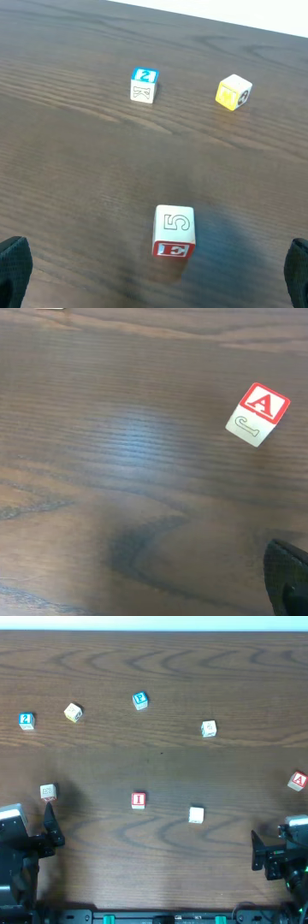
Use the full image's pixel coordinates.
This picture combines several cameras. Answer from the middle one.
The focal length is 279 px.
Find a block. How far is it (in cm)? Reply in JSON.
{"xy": [258, 412], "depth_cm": 19.6}
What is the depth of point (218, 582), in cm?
17.1
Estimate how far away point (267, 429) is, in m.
0.200
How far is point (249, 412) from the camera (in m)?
0.199
